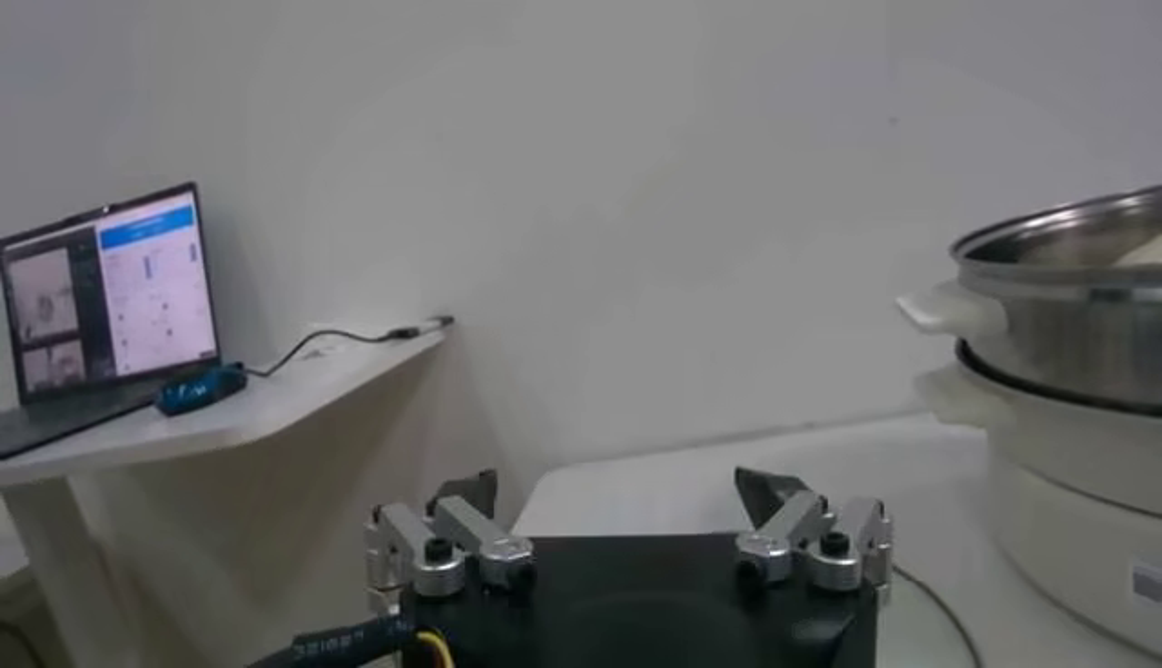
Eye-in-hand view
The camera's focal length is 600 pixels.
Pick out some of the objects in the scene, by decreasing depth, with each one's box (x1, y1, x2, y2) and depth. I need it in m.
- laptop: [0, 183, 220, 459]; 0.770 m
- blue computer mouse: [154, 363, 247, 416]; 0.538 m
- white electric steamer pot: [897, 189, 1162, 655]; 0.302 m

